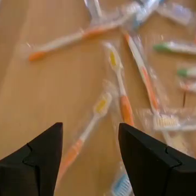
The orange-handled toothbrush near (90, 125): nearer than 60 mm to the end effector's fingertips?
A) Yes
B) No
B
